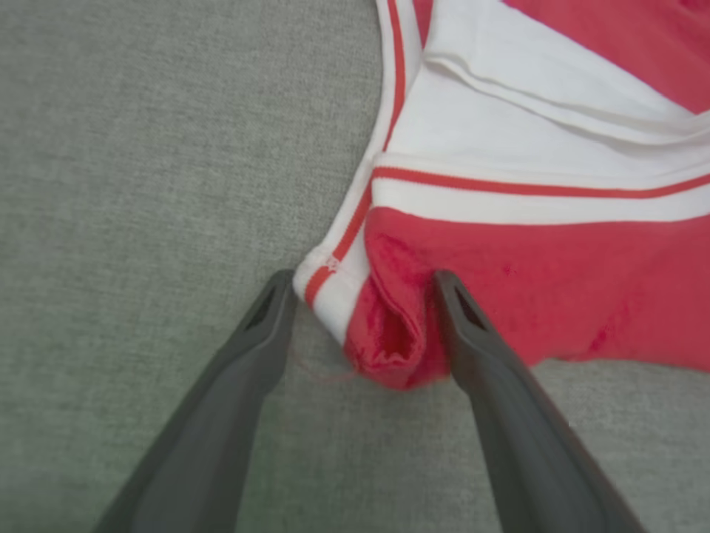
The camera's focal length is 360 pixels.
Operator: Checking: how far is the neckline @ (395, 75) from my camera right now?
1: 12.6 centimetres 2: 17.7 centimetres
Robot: 1
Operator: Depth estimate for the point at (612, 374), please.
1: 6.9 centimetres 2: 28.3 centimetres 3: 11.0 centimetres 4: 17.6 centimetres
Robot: 3
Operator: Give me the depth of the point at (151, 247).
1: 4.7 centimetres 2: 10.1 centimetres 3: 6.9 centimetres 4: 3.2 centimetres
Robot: 2
